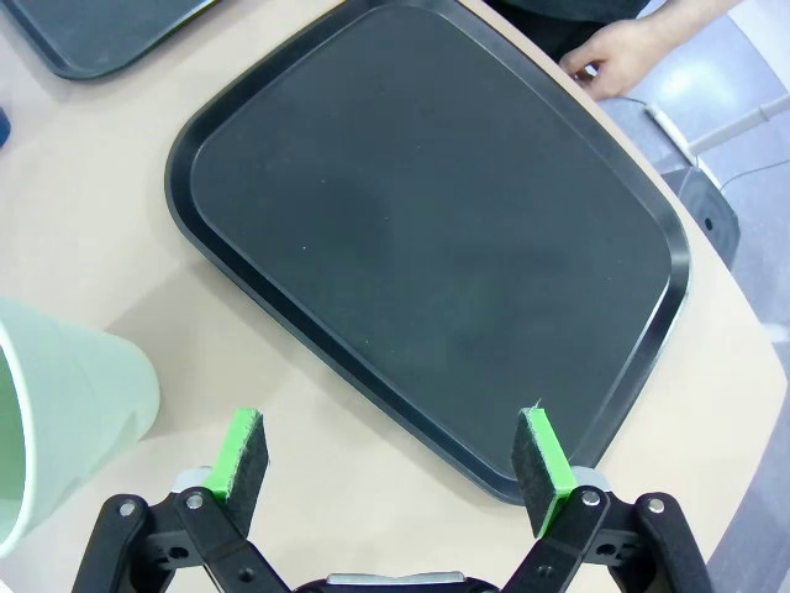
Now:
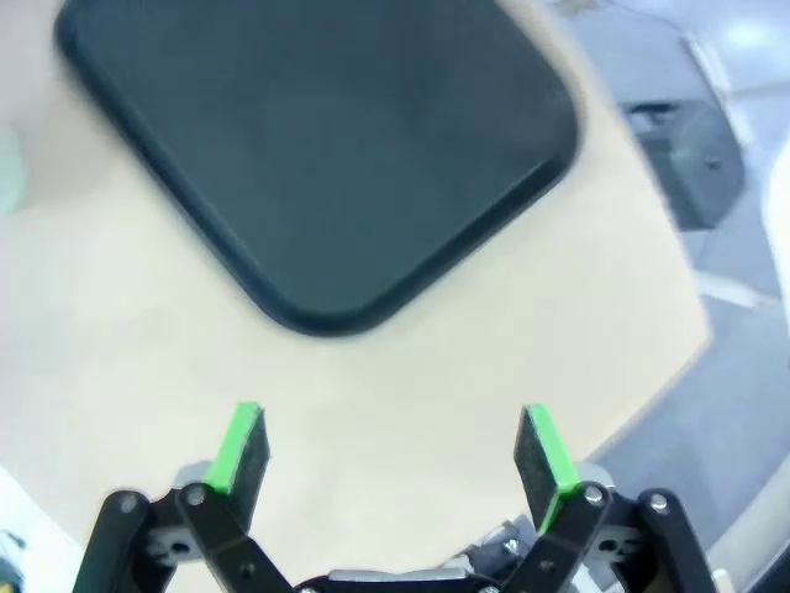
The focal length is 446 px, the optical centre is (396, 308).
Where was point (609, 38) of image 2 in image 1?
hidden
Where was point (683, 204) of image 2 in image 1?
hidden
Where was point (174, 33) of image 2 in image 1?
[324, 206]
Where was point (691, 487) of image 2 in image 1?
[753, 522]
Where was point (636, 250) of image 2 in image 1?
[734, 335]
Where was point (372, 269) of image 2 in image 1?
[567, 420]
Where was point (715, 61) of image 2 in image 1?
[675, 120]
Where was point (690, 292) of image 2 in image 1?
[771, 353]
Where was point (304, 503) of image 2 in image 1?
out of view
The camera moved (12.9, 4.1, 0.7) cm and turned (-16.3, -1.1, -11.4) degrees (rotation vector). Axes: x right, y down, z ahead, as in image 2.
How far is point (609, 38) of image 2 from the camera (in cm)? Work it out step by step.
Match in image 1: hidden, so can't triangulate
Depth by eye: about 115.2 cm
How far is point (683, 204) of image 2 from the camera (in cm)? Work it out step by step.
Match in image 1: hidden, so can't triangulate
Depth by eye: about 88.6 cm
